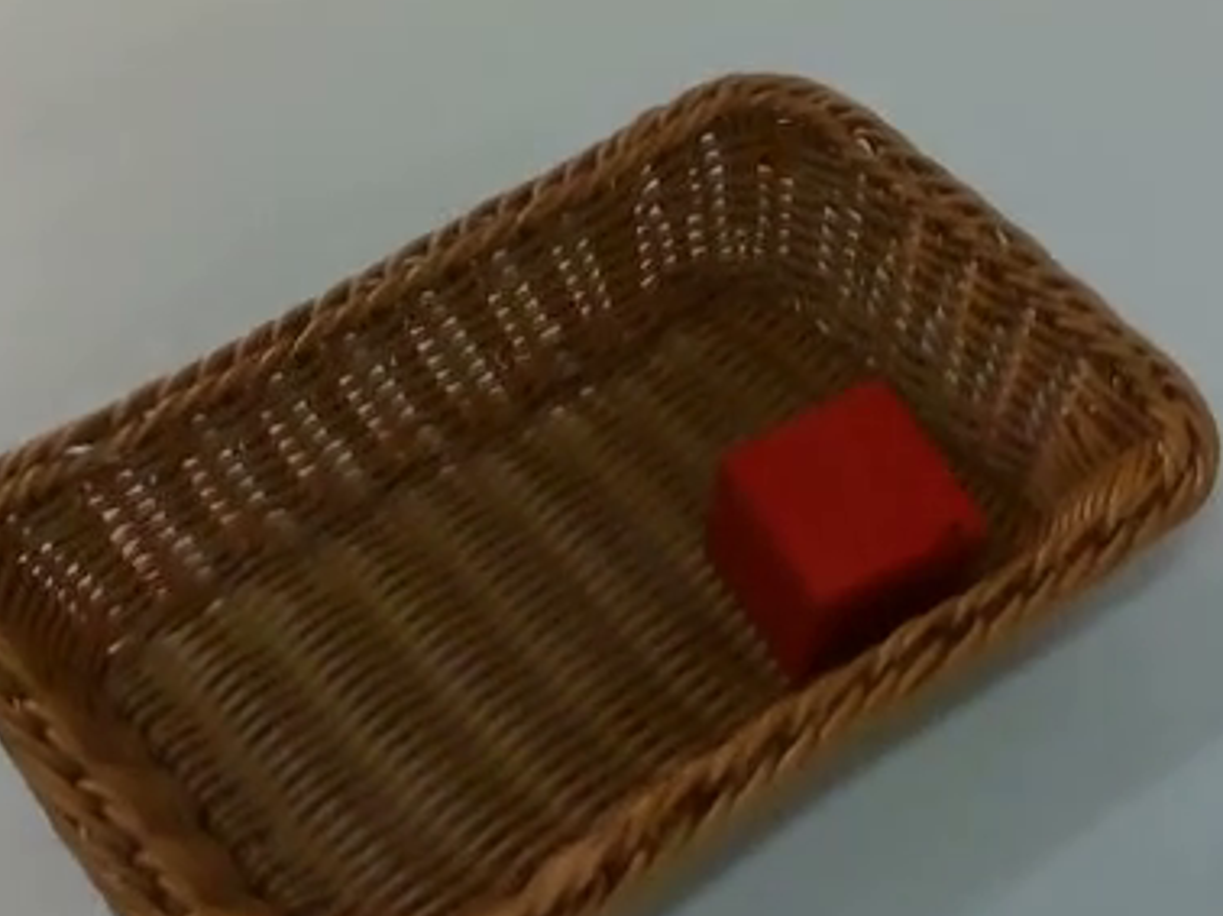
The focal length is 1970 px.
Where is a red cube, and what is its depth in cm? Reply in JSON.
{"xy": [839, 516], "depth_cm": 48.1}
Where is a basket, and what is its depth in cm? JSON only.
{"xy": [351, 642], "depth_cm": 52.6}
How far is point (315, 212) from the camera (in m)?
0.636
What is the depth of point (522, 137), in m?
0.652
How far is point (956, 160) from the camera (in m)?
0.641
